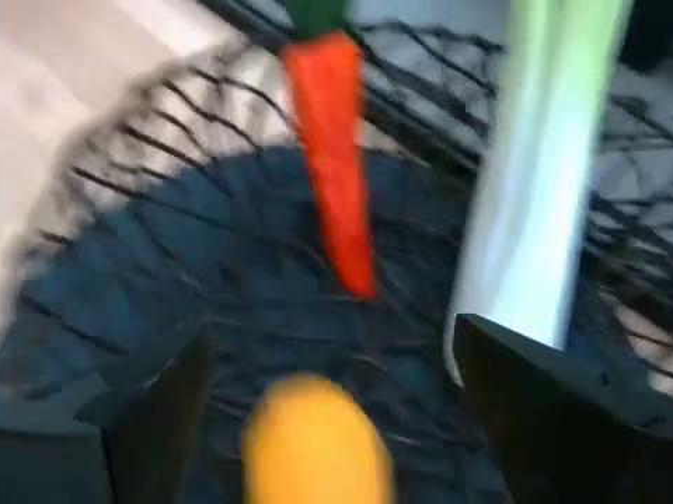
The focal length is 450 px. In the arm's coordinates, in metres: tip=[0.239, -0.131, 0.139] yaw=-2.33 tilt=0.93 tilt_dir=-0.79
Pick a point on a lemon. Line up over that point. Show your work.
Lemon: pixel (314, 447)
Where the gripper would land: (305, 419)
Gap right in the image ≈ 0.003 m
Gap up in the image ≈ -0.011 m
Image right, in the arm's axes = (cos(yaw), sin(yaw)) = (cos(-2.33), sin(-2.33)) = (-0.688, -0.725)
Image up, in the arm's axes = (-sin(yaw), cos(yaw)) = (0.725, -0.688)
Move = gap right · image right + gap up · image up = 0.003 · (-0.688, -0.725) + (-0.011) · (0.725, -0.688) = (-0.010, 0.005) m
Target = tip + move = (0.239, -0.131) + (-0.010, 0.005) = (0.229, -0.126) m
Length of the move = √((-0.010)² + 0.005²) = 0.011 m
Lined up before the move (within 0.02 m)? 0.011 < 0.02, so yes
